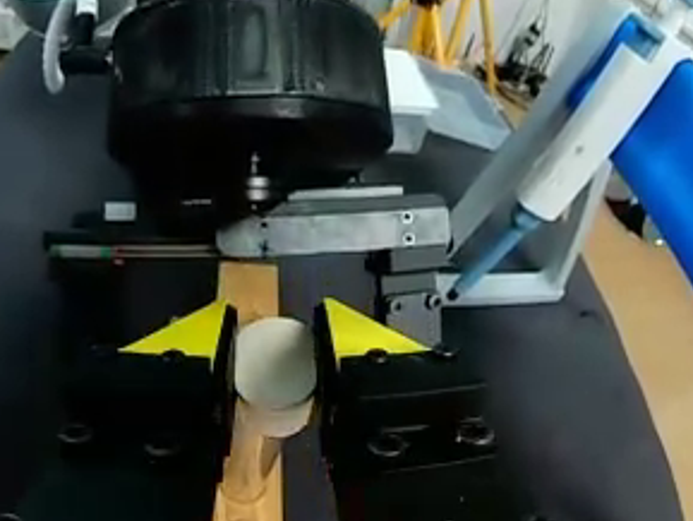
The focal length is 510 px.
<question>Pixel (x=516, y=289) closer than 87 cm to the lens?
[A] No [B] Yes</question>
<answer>B</answer>
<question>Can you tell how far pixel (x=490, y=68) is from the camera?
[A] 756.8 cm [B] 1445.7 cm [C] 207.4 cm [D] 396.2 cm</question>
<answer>C</answer>
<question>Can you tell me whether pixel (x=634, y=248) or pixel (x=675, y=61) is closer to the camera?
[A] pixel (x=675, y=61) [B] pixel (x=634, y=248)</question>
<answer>A</answer>
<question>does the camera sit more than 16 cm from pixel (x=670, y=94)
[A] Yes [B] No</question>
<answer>A</answer>
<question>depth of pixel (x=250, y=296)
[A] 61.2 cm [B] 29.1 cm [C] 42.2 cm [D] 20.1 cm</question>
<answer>B</answer>
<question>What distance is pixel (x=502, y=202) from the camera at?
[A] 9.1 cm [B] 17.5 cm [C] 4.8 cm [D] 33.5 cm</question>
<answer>D</answer>
